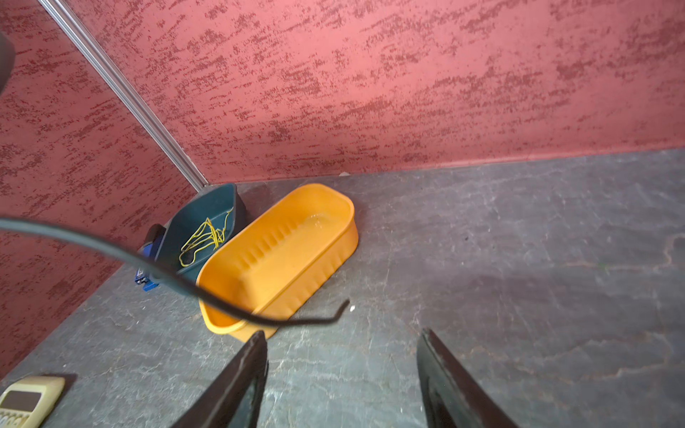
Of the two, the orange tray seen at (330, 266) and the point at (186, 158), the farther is the point at (186, 158).
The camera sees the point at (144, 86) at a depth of sixty-five centimetres.
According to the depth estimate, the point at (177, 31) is forty-nine centimetres from the camera.
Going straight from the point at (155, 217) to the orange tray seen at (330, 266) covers sixty-nine centimetres.
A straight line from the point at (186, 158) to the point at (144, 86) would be twenty-one centimetres long.
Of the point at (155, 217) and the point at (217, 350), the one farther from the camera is the point at (155, 217).
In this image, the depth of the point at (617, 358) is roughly twenty centimetres.
